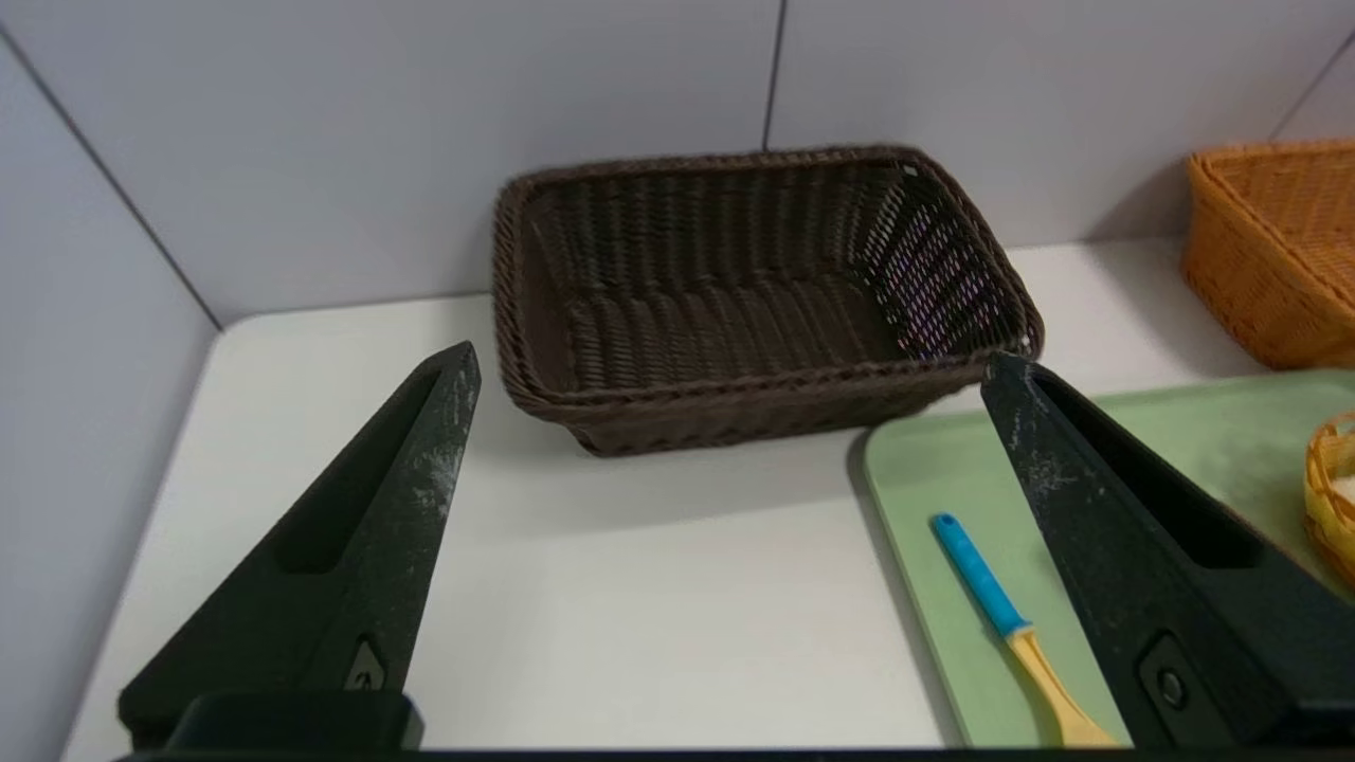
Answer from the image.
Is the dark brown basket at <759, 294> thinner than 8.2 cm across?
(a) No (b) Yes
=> a
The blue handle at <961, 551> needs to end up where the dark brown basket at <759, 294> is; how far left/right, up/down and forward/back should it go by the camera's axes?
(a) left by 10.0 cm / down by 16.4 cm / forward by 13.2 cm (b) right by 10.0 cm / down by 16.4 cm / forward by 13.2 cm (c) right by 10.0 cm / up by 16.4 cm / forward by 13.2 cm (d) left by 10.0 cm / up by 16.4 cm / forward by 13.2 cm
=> d
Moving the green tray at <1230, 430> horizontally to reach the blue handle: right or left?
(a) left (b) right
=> a
